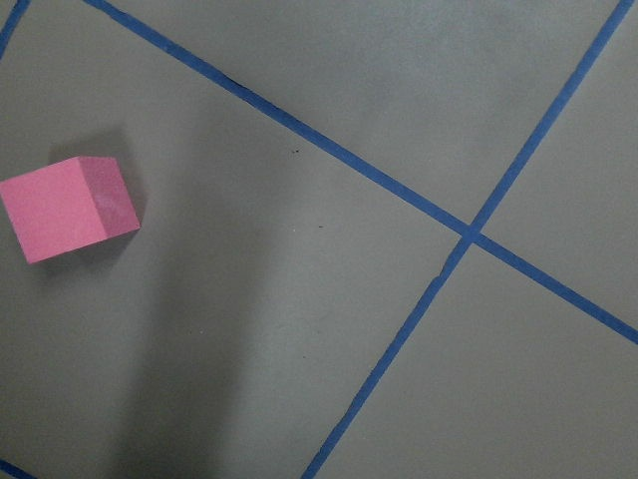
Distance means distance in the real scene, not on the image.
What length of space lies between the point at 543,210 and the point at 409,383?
185 millimetres

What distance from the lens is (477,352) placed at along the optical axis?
398 mm

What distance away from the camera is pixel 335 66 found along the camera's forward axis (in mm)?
363

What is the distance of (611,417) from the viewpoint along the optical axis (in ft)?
1.334

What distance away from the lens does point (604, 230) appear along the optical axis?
1.253ft

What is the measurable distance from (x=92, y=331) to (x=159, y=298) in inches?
2.59

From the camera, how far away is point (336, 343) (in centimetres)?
39.7

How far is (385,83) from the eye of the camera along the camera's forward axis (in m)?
0.365

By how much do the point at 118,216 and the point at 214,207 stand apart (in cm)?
7.4

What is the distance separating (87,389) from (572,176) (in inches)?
17.72

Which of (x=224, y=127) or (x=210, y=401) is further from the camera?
(x=210, y=401)

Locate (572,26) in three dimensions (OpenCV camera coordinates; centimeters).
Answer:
(19.7, -16.5, 35.8)

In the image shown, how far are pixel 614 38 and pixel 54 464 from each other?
596 millimetres

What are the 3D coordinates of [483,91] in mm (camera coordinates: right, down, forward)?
(130, -116, 366)

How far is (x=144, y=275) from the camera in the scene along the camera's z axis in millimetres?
389

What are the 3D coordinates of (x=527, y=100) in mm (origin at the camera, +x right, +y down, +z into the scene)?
(165, -109, 366)

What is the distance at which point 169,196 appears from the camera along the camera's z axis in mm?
379

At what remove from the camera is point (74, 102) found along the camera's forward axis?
368 mm

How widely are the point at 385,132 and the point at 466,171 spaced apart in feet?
0.240
